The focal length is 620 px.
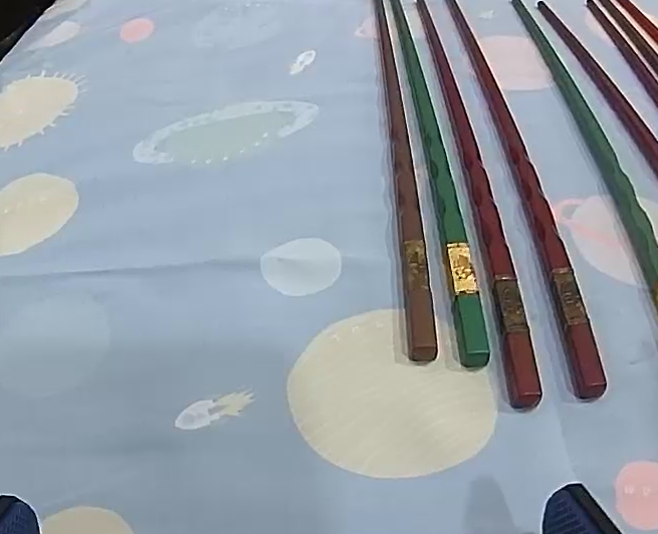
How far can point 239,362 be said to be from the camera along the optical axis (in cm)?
16.7

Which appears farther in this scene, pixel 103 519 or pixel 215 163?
pixel 215 163

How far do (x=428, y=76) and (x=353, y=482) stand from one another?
180 millimetres

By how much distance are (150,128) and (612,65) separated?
20.9cm

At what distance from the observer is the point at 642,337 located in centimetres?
15.8

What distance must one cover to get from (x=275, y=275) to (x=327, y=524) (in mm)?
80

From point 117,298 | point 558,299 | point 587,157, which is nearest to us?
point 558,299

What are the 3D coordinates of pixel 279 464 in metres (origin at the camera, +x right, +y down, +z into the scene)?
(-0.012, 0.048, 0.146)

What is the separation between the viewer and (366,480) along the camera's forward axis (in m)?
0.141

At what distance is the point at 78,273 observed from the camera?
19.8 cm

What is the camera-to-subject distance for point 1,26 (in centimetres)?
39.3

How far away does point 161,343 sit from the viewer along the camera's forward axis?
17.4cm

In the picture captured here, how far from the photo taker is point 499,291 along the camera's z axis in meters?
0.170

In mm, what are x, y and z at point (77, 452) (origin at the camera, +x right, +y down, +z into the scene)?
(-68, 50, 152)

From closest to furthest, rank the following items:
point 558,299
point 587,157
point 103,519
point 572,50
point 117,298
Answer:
point 103,519, point 558,299, point 117,298, point 587,157, point 572,50

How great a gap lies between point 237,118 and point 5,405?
145mm

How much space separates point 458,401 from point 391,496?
0.031 metres

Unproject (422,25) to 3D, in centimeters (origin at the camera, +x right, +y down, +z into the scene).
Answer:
(4.7, -12.0, 28.9)

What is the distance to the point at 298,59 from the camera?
276 mm

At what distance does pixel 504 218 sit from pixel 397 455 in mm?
88

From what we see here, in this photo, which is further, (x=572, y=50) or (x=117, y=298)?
(x=572, y=50)

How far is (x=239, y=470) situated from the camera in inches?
5.72
